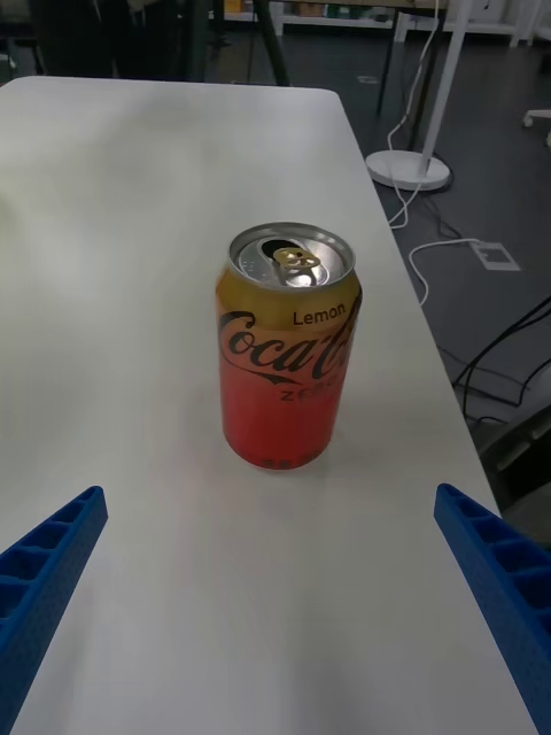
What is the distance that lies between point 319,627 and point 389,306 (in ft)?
0.828

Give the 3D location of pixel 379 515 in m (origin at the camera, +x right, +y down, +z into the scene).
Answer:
(0.056, 0.076, 0.237)

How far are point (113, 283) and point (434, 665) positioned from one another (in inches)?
13.64

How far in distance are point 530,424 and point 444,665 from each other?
470 millimetres

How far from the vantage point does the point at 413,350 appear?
0.332 metres

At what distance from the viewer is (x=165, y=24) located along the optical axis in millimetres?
1320

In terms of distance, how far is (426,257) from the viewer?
6.090ft

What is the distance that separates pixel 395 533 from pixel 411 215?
2.130 metres

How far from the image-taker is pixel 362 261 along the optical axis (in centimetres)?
42.0

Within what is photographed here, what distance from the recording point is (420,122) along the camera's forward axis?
106.65 inches

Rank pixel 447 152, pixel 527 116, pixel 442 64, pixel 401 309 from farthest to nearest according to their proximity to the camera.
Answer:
pixel 442 64 > pixel 527 116 > pixel 447 152 > pixel 401 309

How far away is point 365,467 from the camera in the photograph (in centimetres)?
25.8

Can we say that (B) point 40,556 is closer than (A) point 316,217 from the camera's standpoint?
Yes

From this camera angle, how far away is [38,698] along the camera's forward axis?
0.580 feet

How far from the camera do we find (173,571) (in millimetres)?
213

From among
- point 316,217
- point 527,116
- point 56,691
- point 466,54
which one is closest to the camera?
point 56,691

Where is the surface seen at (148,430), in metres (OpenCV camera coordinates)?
(-0.076, 0.036, 0.273)

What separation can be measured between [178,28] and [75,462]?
1.543 meters

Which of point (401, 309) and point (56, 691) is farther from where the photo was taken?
point (401, 309)

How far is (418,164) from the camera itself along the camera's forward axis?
236.0 cm

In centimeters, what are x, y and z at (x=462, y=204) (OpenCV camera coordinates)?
(91.8, -80.5, 218.4)

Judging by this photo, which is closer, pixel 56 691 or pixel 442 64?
pixel 56 691

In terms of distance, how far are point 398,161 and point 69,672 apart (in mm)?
2645
